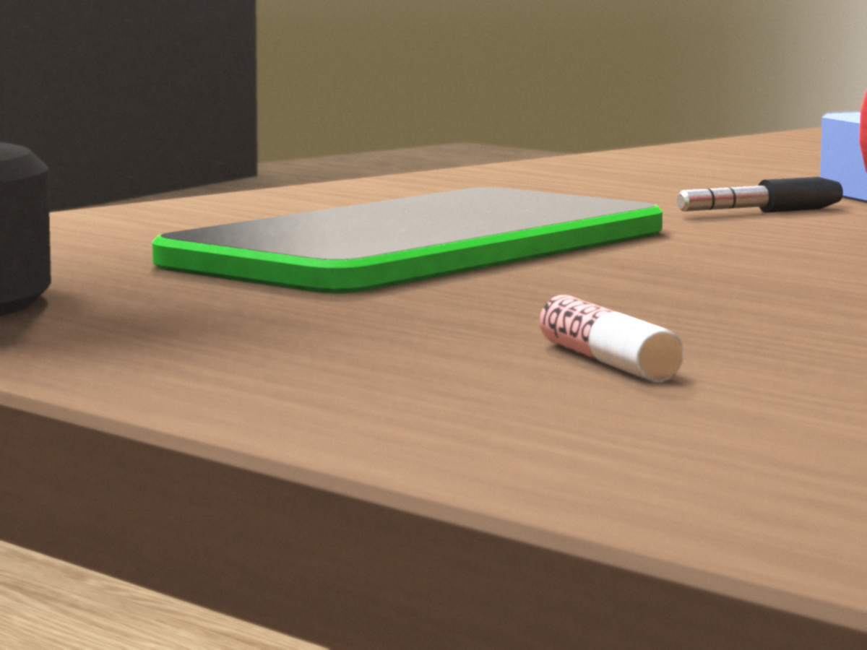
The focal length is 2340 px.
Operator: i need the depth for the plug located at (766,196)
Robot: 70.4 cm
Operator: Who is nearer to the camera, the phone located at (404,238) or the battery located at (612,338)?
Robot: The battery
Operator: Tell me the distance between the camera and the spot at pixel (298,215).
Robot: 63.5 cm
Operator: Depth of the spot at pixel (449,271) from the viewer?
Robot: 58.6 cm
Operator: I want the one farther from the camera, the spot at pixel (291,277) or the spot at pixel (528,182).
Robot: The spot at pixel (528,182)
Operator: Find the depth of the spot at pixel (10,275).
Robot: 52.3 cm
